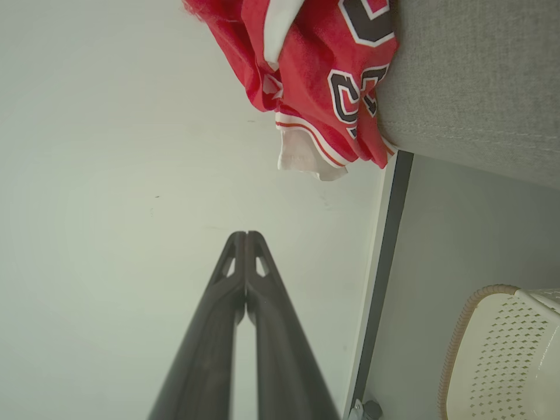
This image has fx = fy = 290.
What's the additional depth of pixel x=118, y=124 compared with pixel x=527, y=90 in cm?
The difference in camera distance, pixel x=118, y=124 minus pixel x=527, y=90, is 41.1 centimetres.

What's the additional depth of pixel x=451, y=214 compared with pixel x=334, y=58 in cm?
The difference in camera distance, pixel x=451, y=214 minus pixel x=334, y=58, is 39.2 centimetres.

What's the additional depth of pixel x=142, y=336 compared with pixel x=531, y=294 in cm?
The difference in camera distance, pixel x=142, y=336 minus pixel x=531, y=294, is 40.7 centimetres.

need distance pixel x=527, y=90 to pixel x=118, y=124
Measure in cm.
Pixel x=527, y=90 and pixel x=118, y=124 sit about 60.4 centimetres from each other.

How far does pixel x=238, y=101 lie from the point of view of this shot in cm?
Pixel x=238, y=101 has a depth from the camera of 56.9 centimetres.

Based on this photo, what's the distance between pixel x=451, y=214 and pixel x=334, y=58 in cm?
The vector from pixel x=451, y=214 to pixel x=334, y=58 has a length of 51.2 centimetres.

